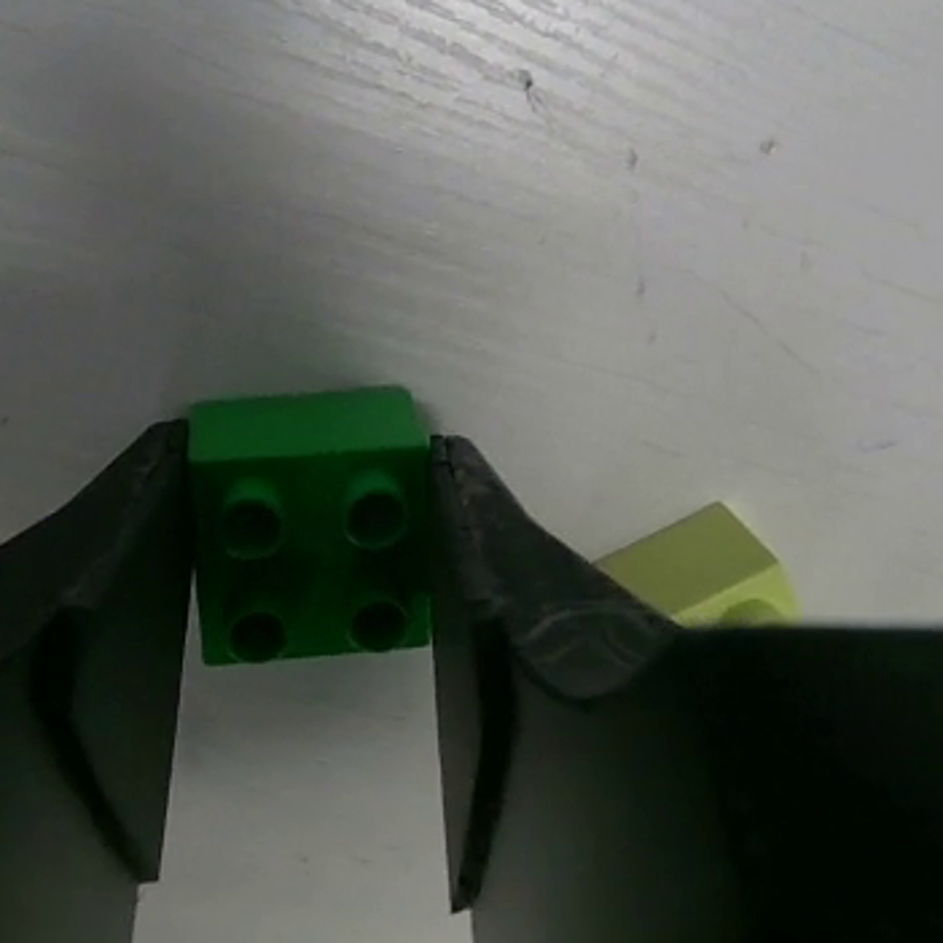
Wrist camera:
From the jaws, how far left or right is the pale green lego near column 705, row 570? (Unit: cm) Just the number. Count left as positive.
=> -5.8
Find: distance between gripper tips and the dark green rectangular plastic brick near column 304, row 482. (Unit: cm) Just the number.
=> 1.4
